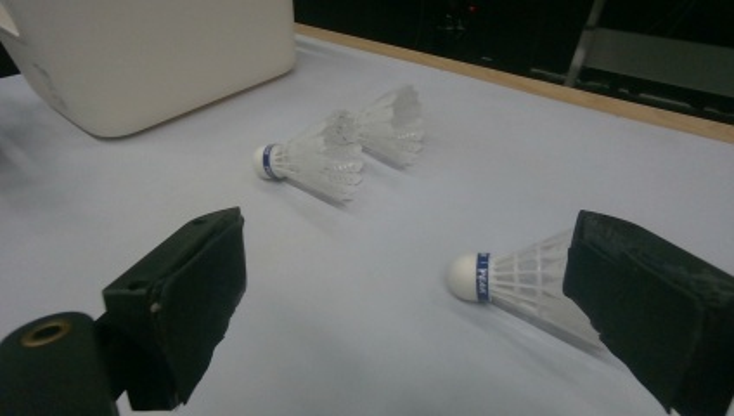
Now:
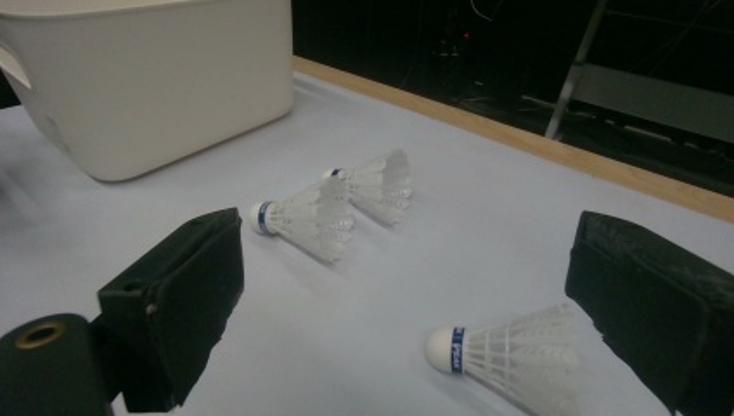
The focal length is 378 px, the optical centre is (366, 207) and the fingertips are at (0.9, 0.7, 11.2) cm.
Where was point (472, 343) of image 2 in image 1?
[498, 266]
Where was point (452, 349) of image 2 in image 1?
[478, 274]
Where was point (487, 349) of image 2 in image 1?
[516, 269]
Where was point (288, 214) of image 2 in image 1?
[293, 155]
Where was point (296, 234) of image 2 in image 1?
[304, 177]
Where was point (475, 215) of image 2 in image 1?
[492, 155]
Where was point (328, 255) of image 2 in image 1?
[337, 196]
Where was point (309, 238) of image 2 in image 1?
[317, 180]
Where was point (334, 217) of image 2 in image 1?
[343, 159]
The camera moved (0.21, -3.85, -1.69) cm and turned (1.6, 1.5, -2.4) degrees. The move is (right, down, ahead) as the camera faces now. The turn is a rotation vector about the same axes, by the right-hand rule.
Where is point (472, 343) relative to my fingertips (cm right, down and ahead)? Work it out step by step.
Same point in image 1: (498, 266)
Lens distortion: small
Corrected for the turn = (498, 266) rotated by (-1.6, -1.5, 2.4) degrees = (485, 282)
Parallax in y = 282 - 343 = -61 px
Pixels from centre = 282 - 207 = 75 px
Depth = (focal length * move down - pixels from centre * move ahead) / parallax = (378 * (-3.85) - 75 * (-1.69)) / (-61) = (-1455.3 - (-126.75)) / (-61) = -1328.55 / (-61) = 21.8 cm
Right of the camera = (x - centre x) * depth / focal length = (472 - 366) * 21.8 / 378 = 6.1 cm
Down from the camera = (y - centre y) * depth / focal length = (343 - 207) * 21.8 / 378 = 7.8 cm
From the fingertips = (right, down, depth) - fingertips = (6.1, 7.8, 21.8) - (0.9, 0.7, 11.2) = (5.2, 7.1, 10.6) cm
Is that point where the fingertips would close? no
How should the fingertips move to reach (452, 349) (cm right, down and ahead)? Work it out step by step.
Same point in image 1: (478, 274)
Lens distortion: small
Corrected for the turn = (478, 274) rotated by (-1.6, -1.5, 2.4) degrees = (465, 289)
Parallax in y = 289 - 349 = -60 px
Pixels from centre = 289 - 207 = 82 px
Depth = (focal length * move down - pixels from centre * move ahead) / parallax = (378 * (-3.85) - 82 * (-1.69)) / (-60) = (-1455.3 - (-138.58)) / (-60) = -1316.72 / (-60) = 21.9 cm
Right of the camera = (x - centre x) * depth / focal length = (452 - 366) * 21.9 / 378 = 5.0 cm
Down from the camera = (y - centre y) * depth / focal length = (349 - 207) * 21.9 / 378 = 8.2 cm
From the fingertips = (right, down, depth) - fingertips = (5.0, 8.2, 21.9) - (0.9, 0.7, 11.2) = (4.1, 7.5, 10.7) cm
Is that point where the fingertips would close? no
